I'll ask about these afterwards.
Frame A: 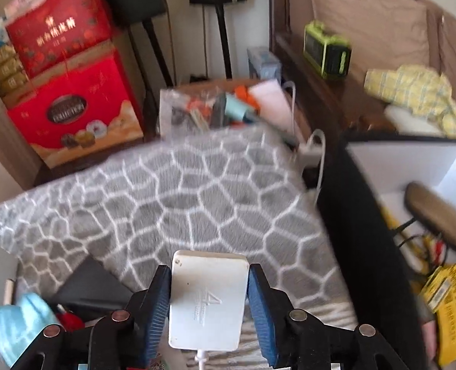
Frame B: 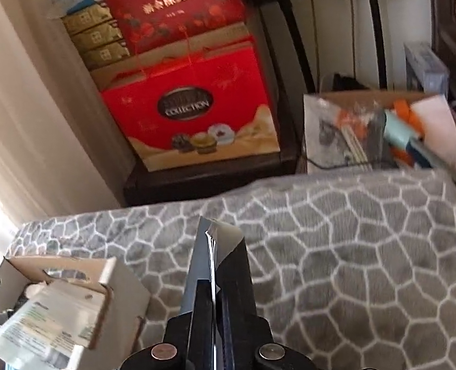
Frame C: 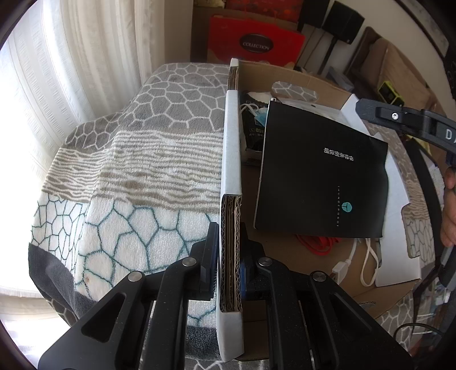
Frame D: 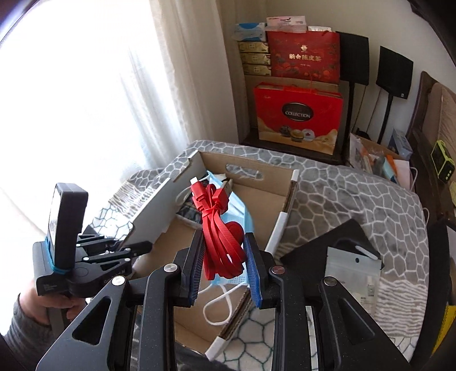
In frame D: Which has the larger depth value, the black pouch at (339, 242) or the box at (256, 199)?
The box is farther.

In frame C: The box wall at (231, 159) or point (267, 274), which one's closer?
Point (267, 274) sits closer.

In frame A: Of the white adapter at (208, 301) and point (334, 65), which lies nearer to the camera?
The closer one is the white adapter at (208, 301).

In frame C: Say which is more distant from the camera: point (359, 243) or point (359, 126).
Point (359, 126) lies farther out.

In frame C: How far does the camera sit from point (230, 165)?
Looks like 9.2 centimetres.

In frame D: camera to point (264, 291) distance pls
Approximately 6.8 centimetres.

